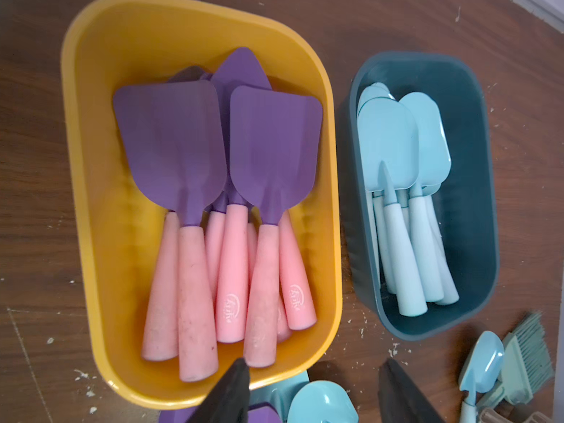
The gap from the gripper tips to the purple shovel at column 274, row 119 is around 17 centimeters.
Pointing the TCP at the yellow box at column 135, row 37 means moving it in the image up.
Seen from the wrist camera, the yellow box is offset from the fingertips by 12 centimeters to the left.
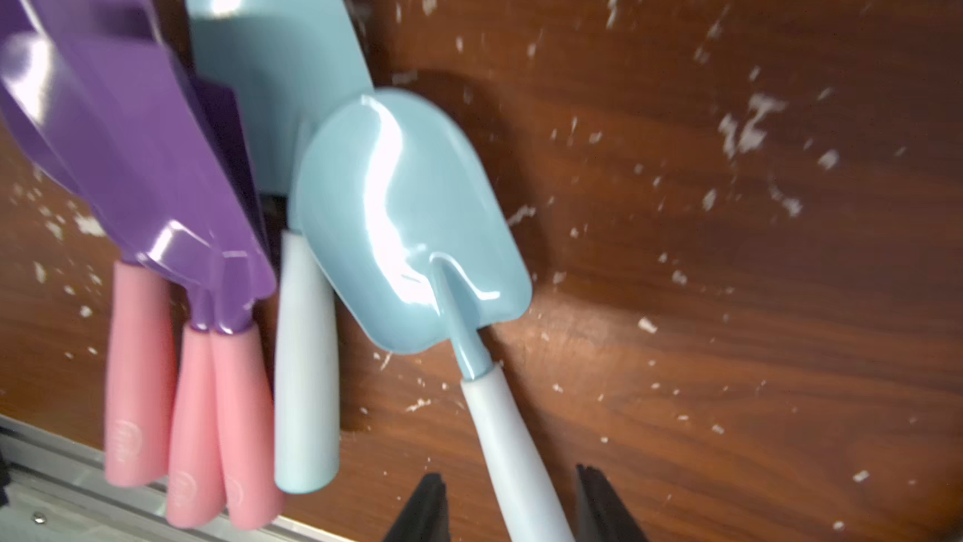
The gap from the gripper tips to the shovel at column 394, row 207 is around 10 centimeters.
